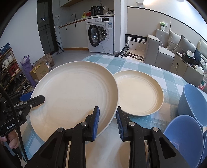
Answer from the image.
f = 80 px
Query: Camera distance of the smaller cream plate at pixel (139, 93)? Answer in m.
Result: 0.252 meters
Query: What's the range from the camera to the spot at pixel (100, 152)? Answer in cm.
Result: 13.3 centimeters
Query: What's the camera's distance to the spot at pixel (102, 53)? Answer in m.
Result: 1.617 meters
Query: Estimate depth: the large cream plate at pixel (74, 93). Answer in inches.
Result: 6.3 inches
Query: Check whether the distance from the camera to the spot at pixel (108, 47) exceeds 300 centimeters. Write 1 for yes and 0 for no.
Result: 0
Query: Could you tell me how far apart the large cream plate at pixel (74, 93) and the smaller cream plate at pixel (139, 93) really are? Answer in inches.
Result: 7.9 inches
